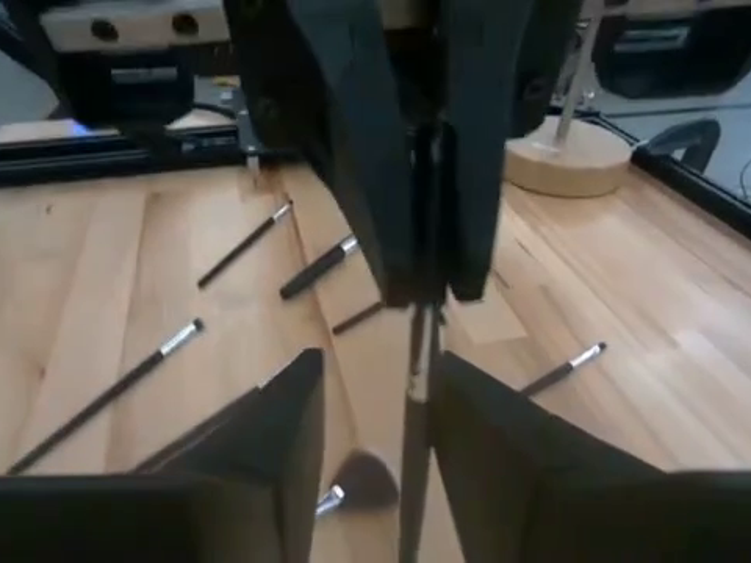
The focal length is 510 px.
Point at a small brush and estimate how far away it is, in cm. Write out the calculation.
Position in the image: (362, 491)
Endpoints: (351, 453), (358, 510)
Apparent size = sqrt((358 - 351)^2 + (510 - 453)^2) = 57 px
Actual size: about 3.0 cm
Distance from the camera = focal length * actual size / apparent size = 510 * 3.0 / 57 = 26.8 cm
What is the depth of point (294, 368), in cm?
9.3
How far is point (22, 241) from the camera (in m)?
0.43
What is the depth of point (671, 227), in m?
0.46
